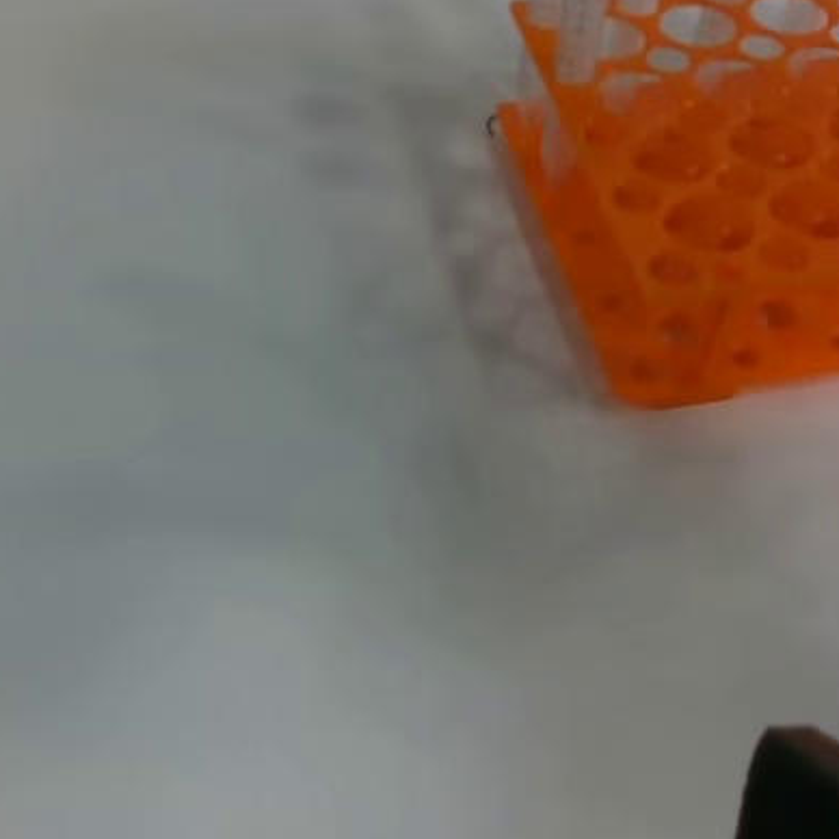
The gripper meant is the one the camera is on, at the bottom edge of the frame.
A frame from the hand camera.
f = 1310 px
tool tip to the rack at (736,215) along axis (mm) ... 311
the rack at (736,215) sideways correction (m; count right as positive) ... 0.156
